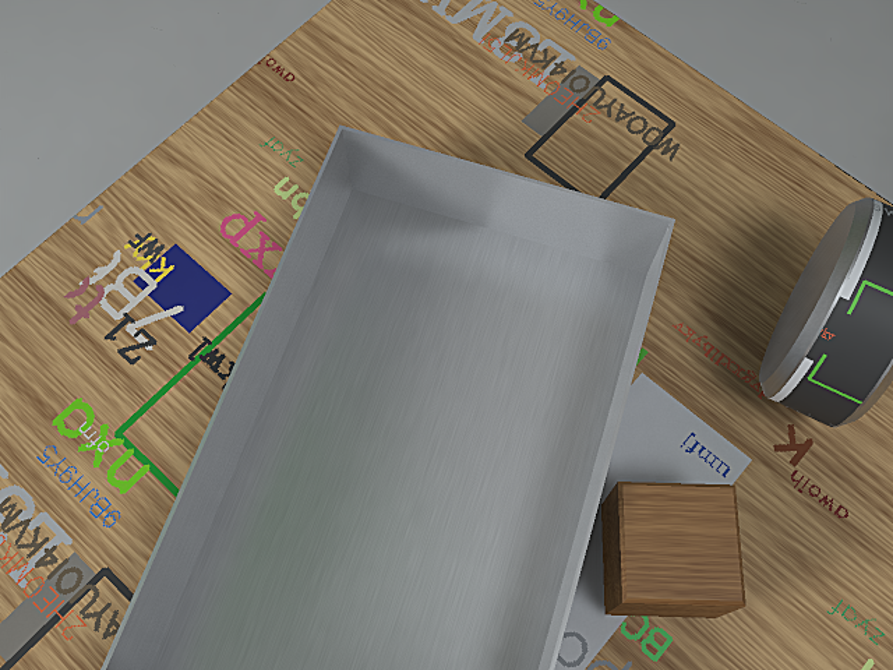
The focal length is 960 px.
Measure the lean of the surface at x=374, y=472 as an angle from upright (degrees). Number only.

90

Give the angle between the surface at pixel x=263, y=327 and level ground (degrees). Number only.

89

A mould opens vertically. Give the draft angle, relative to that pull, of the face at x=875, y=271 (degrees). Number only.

82

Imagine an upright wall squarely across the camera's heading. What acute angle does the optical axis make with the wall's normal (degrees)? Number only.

68

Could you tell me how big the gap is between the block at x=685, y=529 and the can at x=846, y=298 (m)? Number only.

0.040

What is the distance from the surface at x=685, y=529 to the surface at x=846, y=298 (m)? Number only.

0.098

